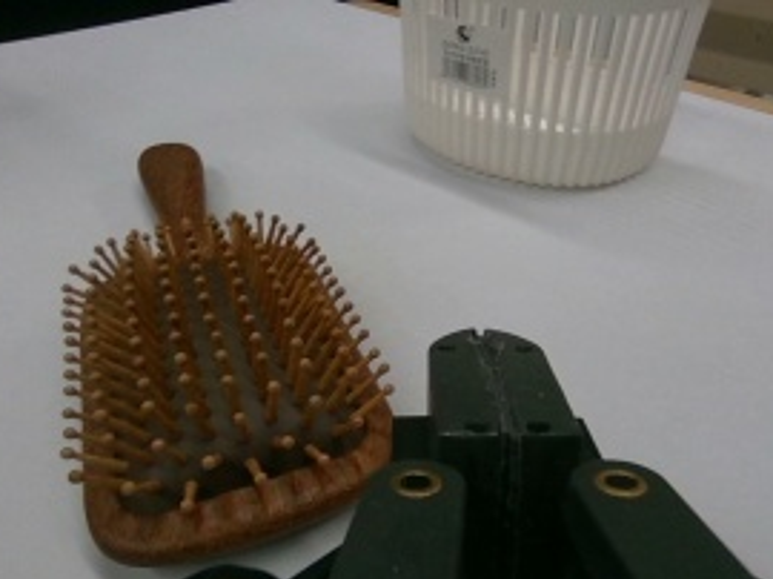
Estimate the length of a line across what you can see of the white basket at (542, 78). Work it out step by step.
Physical size ~ 13.6 cm
Edge pixels: (407, 93), (677, 93)
Size in the image = 677 - 407 = 270 px
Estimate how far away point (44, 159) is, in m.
0.333
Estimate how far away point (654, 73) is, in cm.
28.3
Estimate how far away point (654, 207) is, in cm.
30.3
